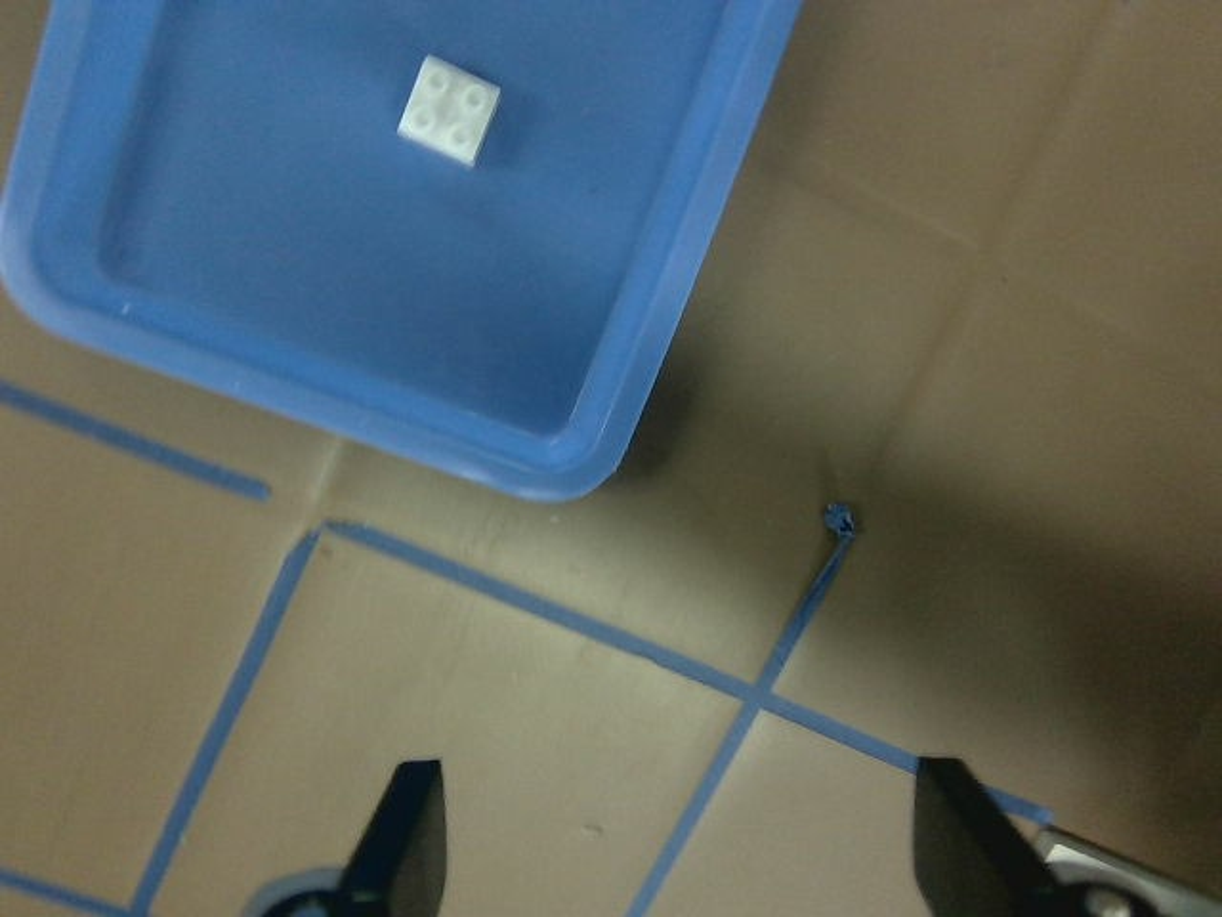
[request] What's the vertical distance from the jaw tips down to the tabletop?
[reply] 28.8 cm
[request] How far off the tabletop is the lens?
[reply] 42.9 cm
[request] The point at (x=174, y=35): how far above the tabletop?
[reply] 2.0 cm
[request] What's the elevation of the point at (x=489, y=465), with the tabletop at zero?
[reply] 5.4 cm
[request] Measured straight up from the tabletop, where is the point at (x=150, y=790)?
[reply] 0.0 cm
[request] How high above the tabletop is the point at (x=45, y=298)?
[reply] 5.4 cm
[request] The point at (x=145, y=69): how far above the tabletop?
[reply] 2.7 cm
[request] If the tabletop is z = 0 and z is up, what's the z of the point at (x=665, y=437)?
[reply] 0.0 cm
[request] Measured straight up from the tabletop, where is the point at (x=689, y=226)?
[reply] 4.4 cm
